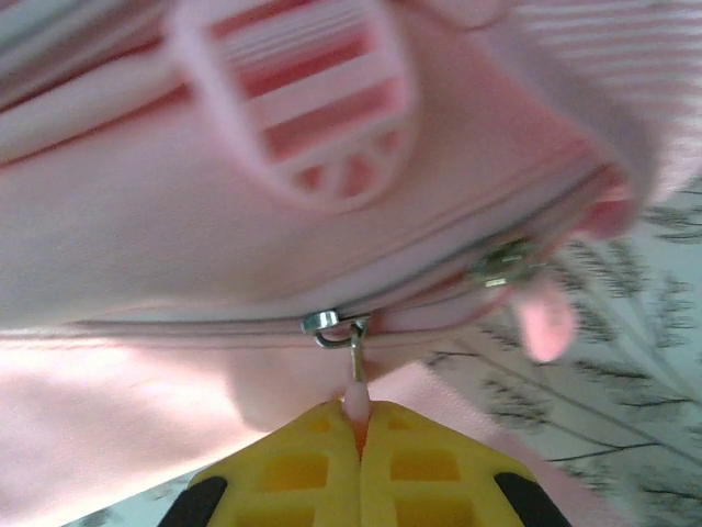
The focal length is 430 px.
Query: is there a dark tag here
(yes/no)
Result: no
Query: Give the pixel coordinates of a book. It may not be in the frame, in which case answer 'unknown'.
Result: unknown
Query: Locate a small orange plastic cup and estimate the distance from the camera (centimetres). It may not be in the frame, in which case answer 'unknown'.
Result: unknown
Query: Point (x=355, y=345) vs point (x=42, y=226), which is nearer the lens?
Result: point (x=42, y=226)
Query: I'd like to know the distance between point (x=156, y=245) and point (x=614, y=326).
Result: 11.9 cm
